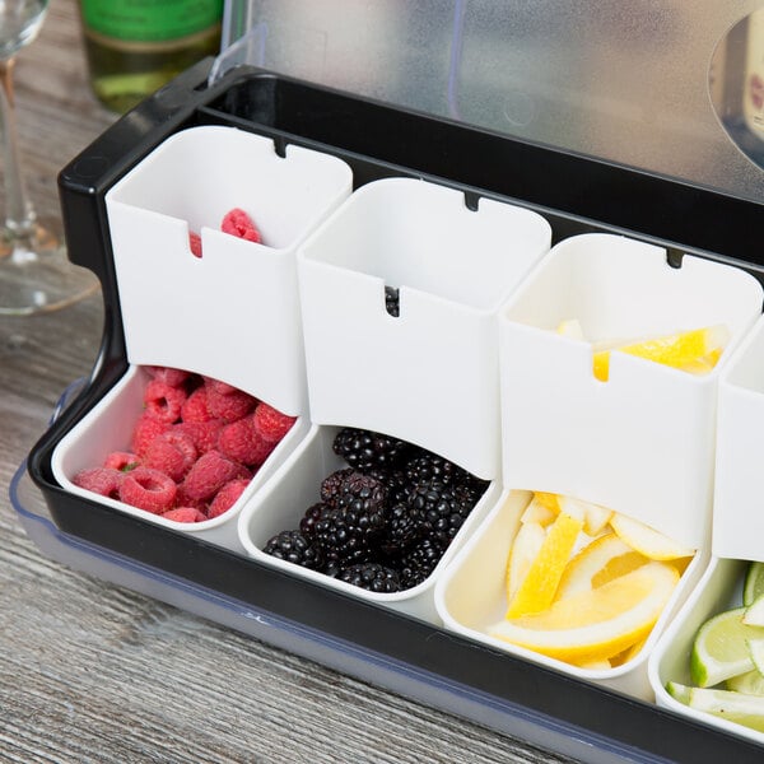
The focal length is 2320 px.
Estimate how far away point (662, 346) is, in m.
0.920
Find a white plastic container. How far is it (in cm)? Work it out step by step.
Pixel: (638, 396)
Endpoints: (615, 236), (620, 511)
Span in the image = √((620 − 615)² + (511 − 236)²) = 275 px
Physical span ≈ 10.8 cm
Distance from the camera = focal length × physical span ÷ span in the image = 2320 × 10.8 ÷ 275 = 91.1 cm
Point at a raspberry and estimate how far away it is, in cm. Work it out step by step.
Pixel: (212, 475)
Endpoints: (183, 489), (238, 464)
Span in the image = √((238 − 183)² + (489 − 464)²) = 60 px
Physical span ≈ 2.6 cm
Distance from the camera = focal length × physical span ÷ span in the image = 2320 × 2.6 ÷ 60 = 100.5 cm
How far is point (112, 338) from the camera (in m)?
1.010
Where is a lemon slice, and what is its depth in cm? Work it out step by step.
Pixel: (596, 618)
Endpoints: (492, 636), (678, 580)
Span in the image = √((678 − 492)² + (636 − 580)²) = 194 px
Physical span ≈ 7.6 cm
Distance from the camera = focal length × physical span ÷ span in the image = 2320 × 7.6 ÷ 194 = 90.9 cm
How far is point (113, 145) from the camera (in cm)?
99.1
